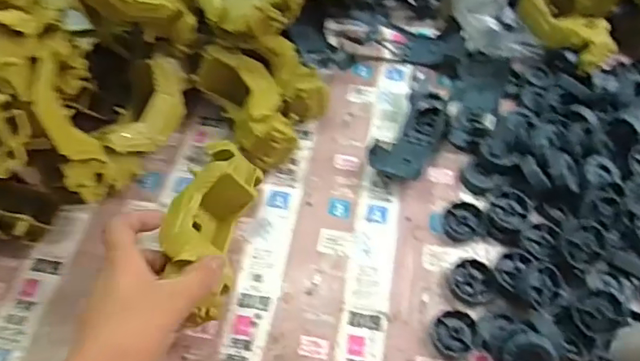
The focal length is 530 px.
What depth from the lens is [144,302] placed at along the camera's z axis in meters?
0.34

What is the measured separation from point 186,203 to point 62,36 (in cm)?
17.4

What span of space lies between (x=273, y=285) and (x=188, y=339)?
0.271 feet

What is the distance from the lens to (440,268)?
468 mm

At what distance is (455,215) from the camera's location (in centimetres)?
49.1

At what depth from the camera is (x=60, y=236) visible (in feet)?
1.61

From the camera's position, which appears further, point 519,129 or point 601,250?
point 519,129

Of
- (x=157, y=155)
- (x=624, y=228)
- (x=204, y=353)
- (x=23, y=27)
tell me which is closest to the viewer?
(x=23, y=27)

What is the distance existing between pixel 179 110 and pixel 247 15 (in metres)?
0.12

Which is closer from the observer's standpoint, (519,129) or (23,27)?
(23,27)

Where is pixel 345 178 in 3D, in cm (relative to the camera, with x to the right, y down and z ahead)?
(2.6, -0.2, 52.9)

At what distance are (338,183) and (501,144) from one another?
6.41 inches

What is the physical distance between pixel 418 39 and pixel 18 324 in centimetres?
51.5

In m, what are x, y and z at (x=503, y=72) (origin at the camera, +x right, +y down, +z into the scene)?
(0.201, -0.118, 0.581)

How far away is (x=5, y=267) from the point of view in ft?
1.56

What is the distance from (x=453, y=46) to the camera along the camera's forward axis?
2.004ft

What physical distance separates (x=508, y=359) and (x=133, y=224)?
0.30 m

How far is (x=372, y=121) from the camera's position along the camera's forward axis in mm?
575

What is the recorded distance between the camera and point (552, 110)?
0.55m

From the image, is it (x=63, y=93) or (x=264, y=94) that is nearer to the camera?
(x=63, y=93)

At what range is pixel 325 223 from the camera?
499mm

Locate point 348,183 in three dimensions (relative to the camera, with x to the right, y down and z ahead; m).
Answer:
(0.028, 0.003, 0.525)

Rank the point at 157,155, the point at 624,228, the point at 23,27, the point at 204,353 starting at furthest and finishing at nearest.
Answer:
the point at 157,155
the point at 624,228
the point at 204,353
the point at 23,27
